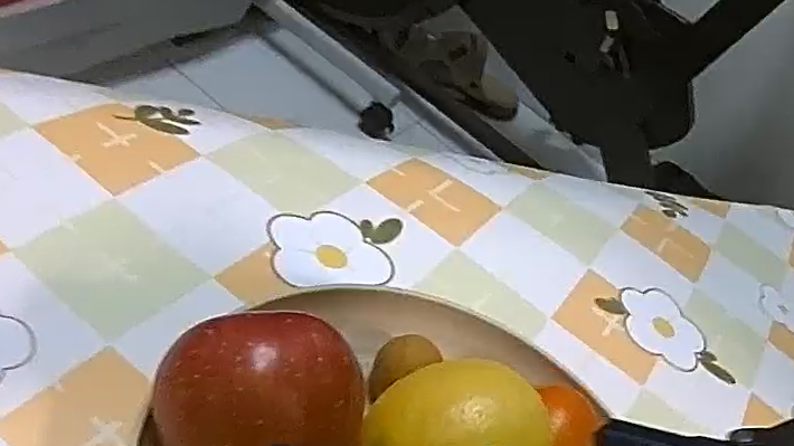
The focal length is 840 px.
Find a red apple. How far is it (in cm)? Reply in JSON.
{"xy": [243, 383], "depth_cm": 21.6}
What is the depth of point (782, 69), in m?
1.303
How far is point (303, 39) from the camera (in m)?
1.342
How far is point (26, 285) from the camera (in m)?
0.286
